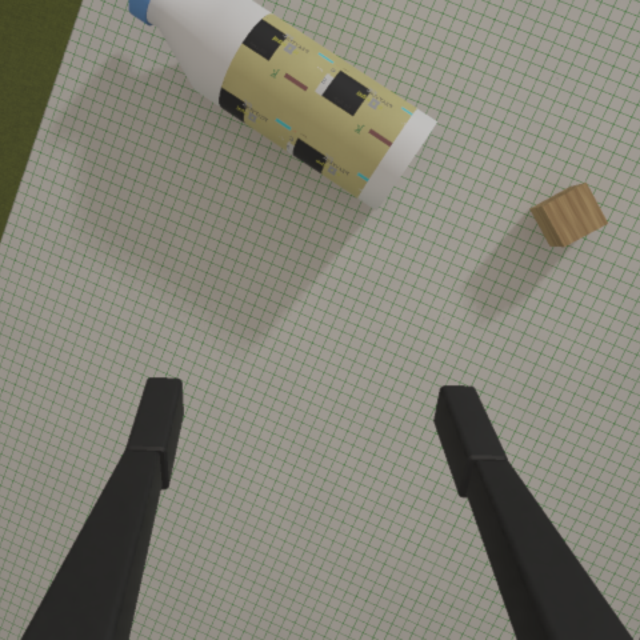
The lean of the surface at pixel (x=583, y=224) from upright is 90°.
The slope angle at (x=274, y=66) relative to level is 4°.
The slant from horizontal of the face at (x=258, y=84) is 21°.
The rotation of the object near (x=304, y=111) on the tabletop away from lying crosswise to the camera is 34°.
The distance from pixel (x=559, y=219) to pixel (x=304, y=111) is 177 millimeters.
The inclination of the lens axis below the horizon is 82°.
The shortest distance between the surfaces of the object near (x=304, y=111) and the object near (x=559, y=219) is 86 millimeters.
